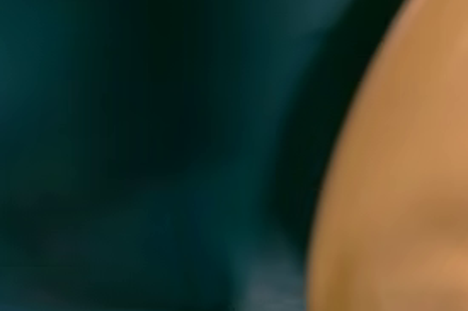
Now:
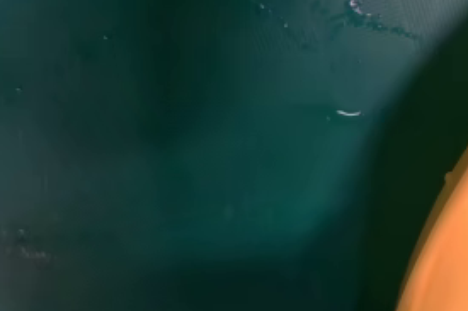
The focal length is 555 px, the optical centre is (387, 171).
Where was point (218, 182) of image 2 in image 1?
[247, 113]
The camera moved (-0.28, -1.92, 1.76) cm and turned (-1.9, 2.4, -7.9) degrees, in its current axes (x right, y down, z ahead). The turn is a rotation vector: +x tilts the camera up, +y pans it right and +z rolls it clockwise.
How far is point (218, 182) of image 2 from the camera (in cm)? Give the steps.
Same point in image 1: (247, 113)
Lens distortion: small
Corrected for the turn = (247, 113) rotated by (1.9, -2.4, 7.9) degrees = (232, 73)
Parallax in y = 73 - 182 = -109 px
Pixels from centre = 73 - 171 = -98 px
Depth = (focal length · move down - pixels from centre · move ahead) / parallax = (555 · (-1.92) - (-98) · 1.76) / (-109) = (-1065.6 - (-172.48)) / (-109) = -893.12 / (-109) = 8.2 cm
